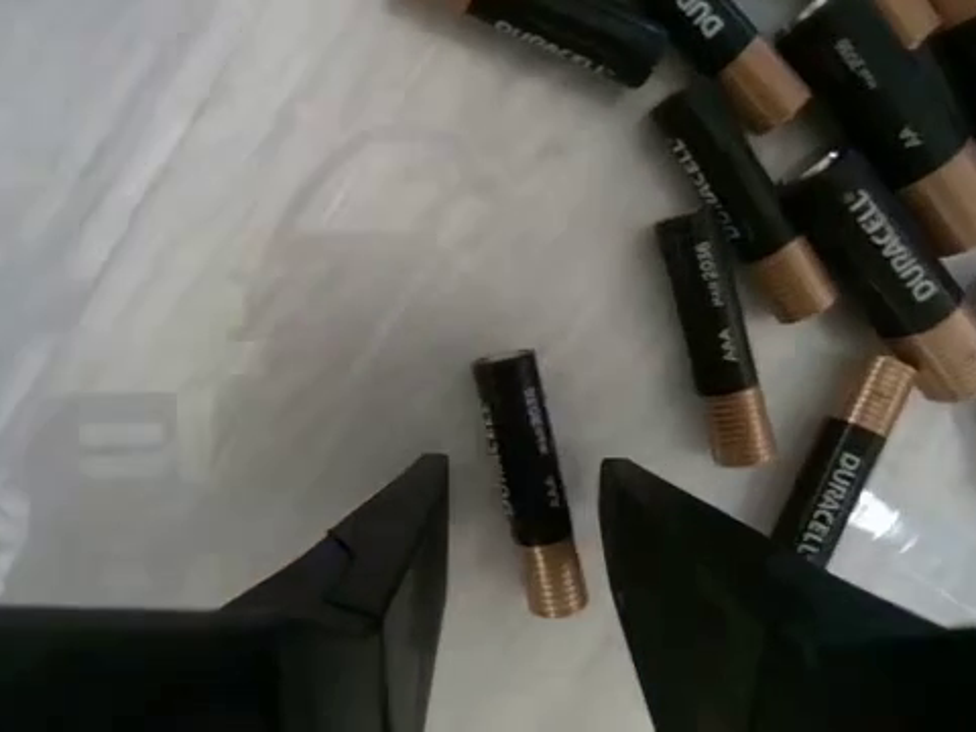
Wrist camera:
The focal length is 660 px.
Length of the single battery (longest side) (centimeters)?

4.2

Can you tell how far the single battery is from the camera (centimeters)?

9.9

